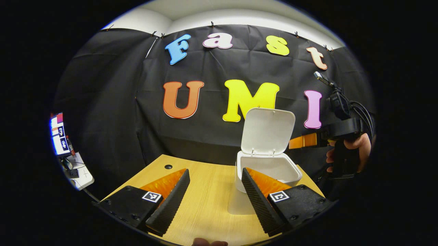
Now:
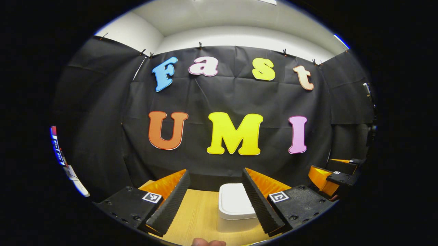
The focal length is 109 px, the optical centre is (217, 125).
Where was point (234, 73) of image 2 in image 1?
[249, 47]
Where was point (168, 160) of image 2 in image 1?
[182, 129]
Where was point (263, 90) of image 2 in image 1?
[278, 63]
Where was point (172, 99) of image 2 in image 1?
[187, 70]
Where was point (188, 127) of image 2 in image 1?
[204, 95]
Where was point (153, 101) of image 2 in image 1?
[167, 73]
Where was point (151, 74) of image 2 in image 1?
[164, 50]
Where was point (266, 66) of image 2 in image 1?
[280, 43]
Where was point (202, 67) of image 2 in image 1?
[216, 41]
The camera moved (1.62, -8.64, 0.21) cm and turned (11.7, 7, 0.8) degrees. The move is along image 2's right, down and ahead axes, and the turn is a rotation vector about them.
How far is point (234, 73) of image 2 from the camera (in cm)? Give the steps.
Same point in image 1: (249, 47)
Lens distortion: too large to triangulate
Depth by eye ≈ 68.7 cm
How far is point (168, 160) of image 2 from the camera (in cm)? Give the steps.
Same point in image 1: (182, 129)
Lens distortion: too large to triangulate
Depth by eye ≈ 61.6 cm
